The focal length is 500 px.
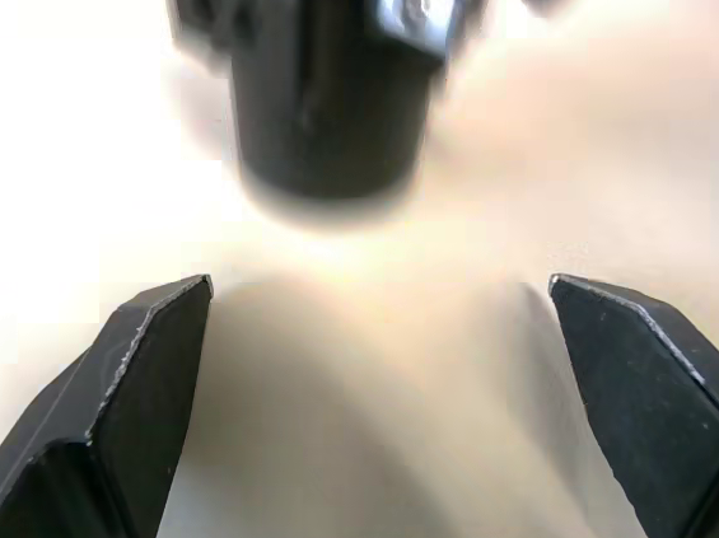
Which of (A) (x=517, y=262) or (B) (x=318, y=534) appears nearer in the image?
(B) (x=318, y=534)

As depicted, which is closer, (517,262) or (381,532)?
(381,532)

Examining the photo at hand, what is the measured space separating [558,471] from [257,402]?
5.5cm

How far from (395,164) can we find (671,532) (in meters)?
0.081

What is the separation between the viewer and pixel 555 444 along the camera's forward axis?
0.091m

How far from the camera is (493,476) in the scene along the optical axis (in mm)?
87

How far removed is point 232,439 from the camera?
8.7cm

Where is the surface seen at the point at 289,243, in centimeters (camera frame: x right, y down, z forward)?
(-1.6, -0.6, 11.2)

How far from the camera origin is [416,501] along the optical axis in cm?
8.3

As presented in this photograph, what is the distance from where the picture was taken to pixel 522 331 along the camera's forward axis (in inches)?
4.11

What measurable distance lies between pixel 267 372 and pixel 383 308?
27mm

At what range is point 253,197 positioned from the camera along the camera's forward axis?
11.8 centimetres

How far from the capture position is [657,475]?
71 mm

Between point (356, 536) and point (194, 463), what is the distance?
0.097 feet

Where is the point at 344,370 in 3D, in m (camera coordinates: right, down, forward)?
(-0.003, 0.020, 0.096)

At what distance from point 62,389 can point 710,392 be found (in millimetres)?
81

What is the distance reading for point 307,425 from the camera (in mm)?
89

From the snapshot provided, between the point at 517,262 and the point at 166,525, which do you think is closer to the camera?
the point at 166,525

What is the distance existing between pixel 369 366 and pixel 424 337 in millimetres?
13

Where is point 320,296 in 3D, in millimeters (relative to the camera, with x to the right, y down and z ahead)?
(-9, 6, 105)

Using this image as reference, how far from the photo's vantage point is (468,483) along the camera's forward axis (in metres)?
0.086
